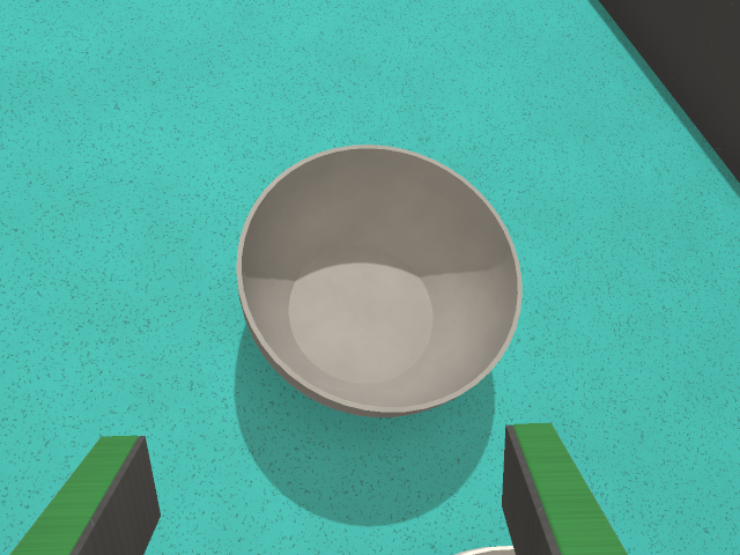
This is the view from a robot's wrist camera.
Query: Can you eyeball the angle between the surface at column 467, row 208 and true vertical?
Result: about 6 deg
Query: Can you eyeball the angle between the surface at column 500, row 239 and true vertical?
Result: about 3 deg
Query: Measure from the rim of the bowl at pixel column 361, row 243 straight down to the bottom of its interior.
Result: about 0.08 m
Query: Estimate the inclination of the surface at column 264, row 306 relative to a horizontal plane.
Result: about 59 deg
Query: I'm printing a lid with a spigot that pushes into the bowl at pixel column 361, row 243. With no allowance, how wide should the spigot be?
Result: about 0.17 m
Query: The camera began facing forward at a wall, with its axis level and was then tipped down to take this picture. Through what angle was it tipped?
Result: about 65 deg
